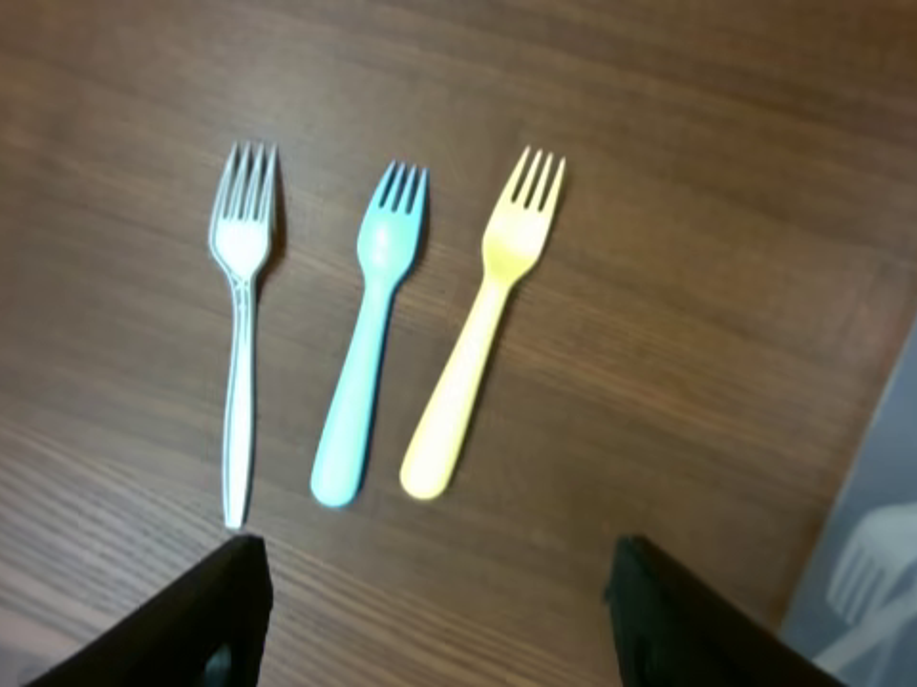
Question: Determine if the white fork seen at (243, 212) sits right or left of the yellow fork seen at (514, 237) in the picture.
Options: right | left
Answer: left

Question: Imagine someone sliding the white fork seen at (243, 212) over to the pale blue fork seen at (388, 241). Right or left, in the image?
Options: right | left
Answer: right

